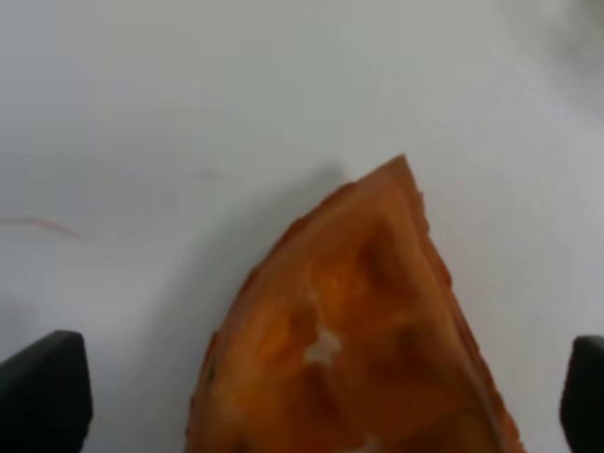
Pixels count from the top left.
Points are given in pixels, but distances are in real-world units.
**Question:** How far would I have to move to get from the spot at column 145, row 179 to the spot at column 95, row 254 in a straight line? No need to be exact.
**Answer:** 26 millimeters

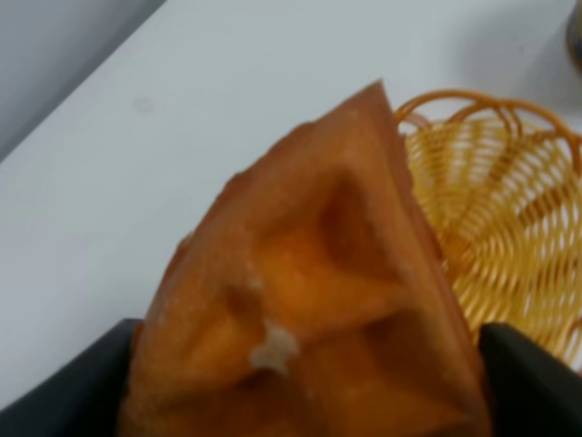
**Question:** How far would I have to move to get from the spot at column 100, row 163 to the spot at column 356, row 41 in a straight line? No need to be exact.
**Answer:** 149 millimeters

